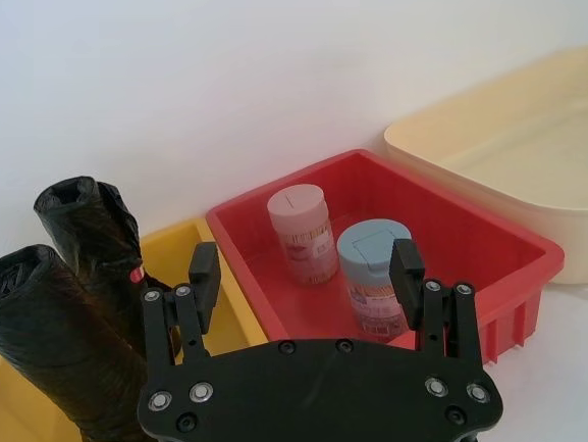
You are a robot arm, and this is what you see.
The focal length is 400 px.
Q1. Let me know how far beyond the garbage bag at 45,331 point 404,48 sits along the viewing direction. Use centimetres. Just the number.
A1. 26.3

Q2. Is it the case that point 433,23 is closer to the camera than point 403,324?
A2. no

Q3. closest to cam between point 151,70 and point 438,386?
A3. point 438,386

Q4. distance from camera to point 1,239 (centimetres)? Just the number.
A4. 31.0

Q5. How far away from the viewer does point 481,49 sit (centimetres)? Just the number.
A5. 49.2

